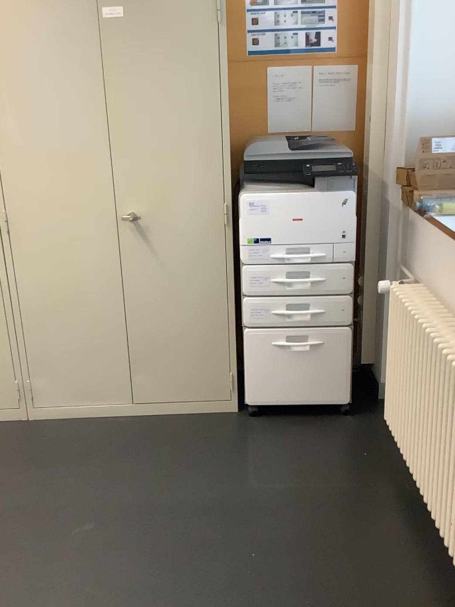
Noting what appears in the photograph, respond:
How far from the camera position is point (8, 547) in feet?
7.77

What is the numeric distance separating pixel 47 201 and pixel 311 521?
5.58 feet

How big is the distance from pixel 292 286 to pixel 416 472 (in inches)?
38.5

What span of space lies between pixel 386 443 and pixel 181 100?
5.49 feet

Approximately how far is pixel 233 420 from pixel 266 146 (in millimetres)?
1271

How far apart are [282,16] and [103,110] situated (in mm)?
995

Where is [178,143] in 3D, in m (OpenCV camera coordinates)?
(-0.20, -0.67, 2.91)

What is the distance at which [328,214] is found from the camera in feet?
9.64

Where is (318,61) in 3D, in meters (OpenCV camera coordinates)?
(0.43, -1.14, 3.28)

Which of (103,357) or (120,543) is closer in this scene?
(120,543)

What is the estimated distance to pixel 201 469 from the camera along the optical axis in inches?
111

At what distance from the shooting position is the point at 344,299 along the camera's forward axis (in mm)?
3042

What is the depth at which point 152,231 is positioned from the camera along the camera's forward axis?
9.92 ft

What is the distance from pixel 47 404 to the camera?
3277 mm

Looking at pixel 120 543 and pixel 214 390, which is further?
pixel 214 390

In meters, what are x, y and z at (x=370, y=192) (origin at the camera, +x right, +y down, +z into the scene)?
(0.66, -0.51, 3.20)

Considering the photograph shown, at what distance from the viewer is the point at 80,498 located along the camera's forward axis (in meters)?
2.64

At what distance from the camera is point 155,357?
3216 millimetres

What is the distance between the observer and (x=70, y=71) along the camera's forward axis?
2815 mm

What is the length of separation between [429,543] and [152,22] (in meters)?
2.20
